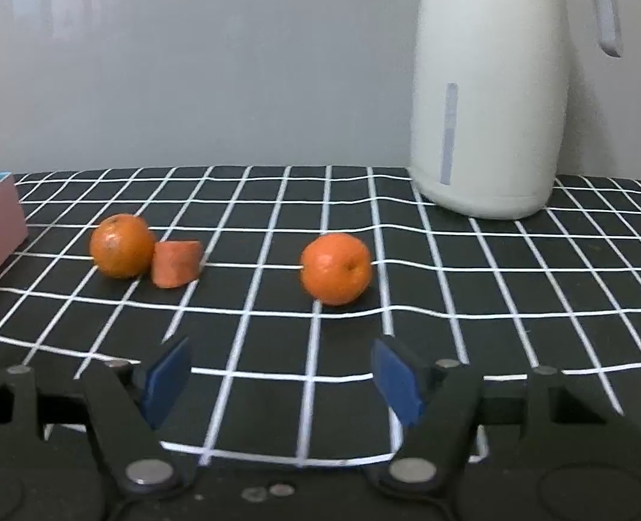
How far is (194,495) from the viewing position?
5.2 centimetres

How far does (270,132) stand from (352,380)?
31.1 centimetres

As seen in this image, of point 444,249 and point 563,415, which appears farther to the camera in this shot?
point 444,249

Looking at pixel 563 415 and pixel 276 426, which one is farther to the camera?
pixel 276 426

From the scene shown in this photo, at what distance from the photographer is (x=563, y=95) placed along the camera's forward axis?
288 mm

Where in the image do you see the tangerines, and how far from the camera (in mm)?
[122,247], 251 mm

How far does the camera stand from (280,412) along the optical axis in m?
0.19

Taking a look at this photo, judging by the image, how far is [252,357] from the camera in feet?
0.71

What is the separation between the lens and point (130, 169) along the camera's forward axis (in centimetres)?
42.9

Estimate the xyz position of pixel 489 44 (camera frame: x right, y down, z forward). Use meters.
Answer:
(0.118, -0.144, 0.263)

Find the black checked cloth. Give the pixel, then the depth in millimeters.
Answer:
(532, 311), 239 millimeters

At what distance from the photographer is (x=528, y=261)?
28.2 centimetres

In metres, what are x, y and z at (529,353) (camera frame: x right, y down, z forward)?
(0.109, 0.049, 0.212)

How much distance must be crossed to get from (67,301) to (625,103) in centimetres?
55.0

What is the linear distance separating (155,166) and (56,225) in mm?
167

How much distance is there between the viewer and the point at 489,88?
0.28 metres

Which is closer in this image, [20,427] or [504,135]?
[20,427]

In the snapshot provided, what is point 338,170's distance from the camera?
41.4 centimetres

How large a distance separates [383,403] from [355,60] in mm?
330
